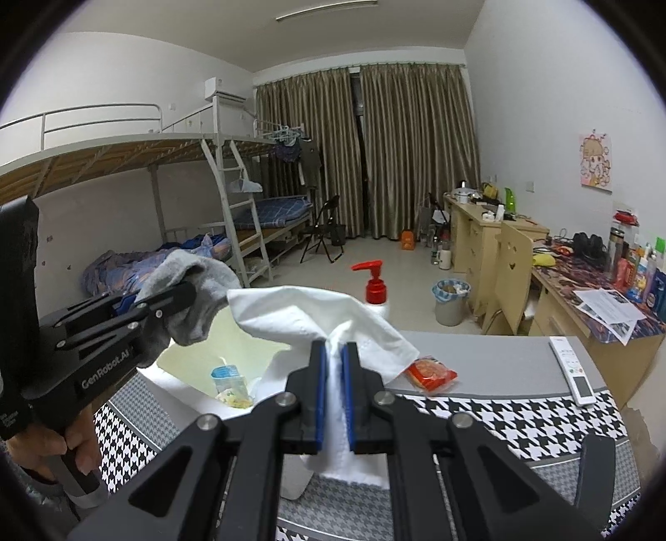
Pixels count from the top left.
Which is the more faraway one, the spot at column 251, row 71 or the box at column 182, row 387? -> the spot at column 251, row 71
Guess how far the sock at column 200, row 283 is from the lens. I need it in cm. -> 17.1 cm
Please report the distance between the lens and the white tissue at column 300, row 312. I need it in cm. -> 12.4 cm
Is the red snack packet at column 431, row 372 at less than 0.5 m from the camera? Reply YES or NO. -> YES
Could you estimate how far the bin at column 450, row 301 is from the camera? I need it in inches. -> 62.5 in
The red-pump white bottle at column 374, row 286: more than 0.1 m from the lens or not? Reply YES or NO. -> YES
